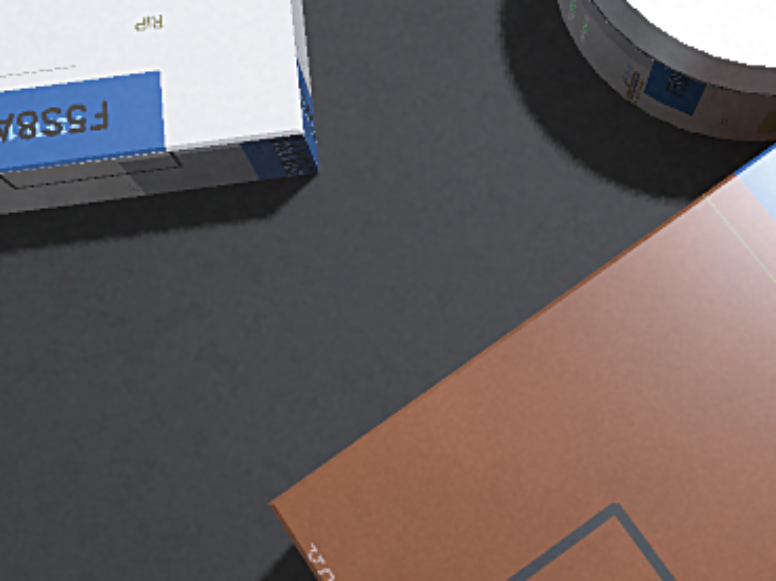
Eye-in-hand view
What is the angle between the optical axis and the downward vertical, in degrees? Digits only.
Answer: 13
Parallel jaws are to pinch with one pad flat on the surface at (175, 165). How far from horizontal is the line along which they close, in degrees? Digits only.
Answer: 0
